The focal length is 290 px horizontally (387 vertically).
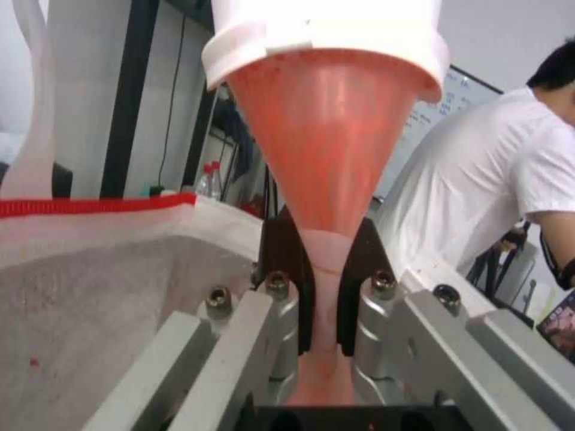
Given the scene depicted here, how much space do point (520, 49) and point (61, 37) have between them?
2.639 meters

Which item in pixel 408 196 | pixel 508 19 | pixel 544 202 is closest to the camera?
pixel 544 202

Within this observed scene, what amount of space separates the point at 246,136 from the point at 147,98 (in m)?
0.803

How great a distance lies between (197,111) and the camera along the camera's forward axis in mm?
1162

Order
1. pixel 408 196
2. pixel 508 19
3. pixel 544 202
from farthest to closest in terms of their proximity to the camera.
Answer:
pixel 508 19
pixel 408 196
pixel 544 202

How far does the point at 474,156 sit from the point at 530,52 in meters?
1.909

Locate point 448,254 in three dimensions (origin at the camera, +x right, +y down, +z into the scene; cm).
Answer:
(45.3, 7.8, 80.4)

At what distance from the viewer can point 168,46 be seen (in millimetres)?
848

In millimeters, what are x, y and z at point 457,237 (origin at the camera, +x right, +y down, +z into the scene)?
(476, 41, 797)

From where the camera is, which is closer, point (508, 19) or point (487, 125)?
point (487, 125)

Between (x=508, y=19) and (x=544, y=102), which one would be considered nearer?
(x=544, y=102)

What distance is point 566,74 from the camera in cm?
72.4

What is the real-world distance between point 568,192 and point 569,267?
126 millimetres

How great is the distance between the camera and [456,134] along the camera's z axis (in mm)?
813

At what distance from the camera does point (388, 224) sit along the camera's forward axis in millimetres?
900

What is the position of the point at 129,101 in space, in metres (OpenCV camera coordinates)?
(-0.386, -0.215, 0.712)

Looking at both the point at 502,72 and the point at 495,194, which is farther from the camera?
the point at 502,72

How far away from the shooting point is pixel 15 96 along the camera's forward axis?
1.989ft

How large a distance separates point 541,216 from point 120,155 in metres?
1.039

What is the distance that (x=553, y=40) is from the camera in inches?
78.65

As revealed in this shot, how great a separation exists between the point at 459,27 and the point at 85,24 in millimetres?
2333

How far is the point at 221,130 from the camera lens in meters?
1.583

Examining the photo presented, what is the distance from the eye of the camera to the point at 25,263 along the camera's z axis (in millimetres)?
157
